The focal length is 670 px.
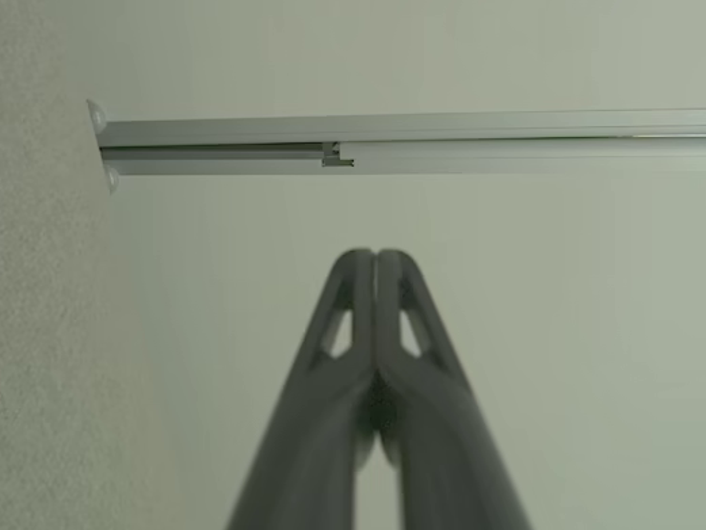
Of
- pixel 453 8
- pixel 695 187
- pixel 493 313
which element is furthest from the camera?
pixel 493 313

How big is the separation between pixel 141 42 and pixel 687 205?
629mm

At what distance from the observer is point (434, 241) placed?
2.568 ft

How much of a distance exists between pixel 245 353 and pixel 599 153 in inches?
19.53

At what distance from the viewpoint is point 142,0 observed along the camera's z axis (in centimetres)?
64.9

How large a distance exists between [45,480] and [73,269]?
106 mm

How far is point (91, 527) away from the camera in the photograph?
36.6cm

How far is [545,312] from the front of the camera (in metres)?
0.83

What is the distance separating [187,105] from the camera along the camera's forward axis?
0.70 m

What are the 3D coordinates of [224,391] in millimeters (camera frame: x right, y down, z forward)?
(-169, 165, 903)

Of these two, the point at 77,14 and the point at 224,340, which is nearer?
the point at 77,14

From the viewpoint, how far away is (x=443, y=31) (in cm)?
65.6

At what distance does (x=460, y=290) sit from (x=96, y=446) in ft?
1.71

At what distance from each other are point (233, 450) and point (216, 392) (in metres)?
0.10

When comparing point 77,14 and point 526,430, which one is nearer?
point 77,14

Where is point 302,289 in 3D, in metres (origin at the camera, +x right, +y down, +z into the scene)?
(-0.060, 0.028, 0.816)

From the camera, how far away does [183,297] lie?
2.727 ft

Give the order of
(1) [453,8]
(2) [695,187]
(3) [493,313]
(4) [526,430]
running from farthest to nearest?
(4) [526,430]
(3) [493,313]
(2) [695,187]
(1) [453,8]

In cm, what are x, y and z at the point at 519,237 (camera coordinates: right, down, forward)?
(19.7, -3.3, 77.7)

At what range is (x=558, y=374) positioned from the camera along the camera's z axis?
880 millimetres

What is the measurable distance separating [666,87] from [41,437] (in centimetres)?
65.4

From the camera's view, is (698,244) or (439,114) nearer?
(439,114)

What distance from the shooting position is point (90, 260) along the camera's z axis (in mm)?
379
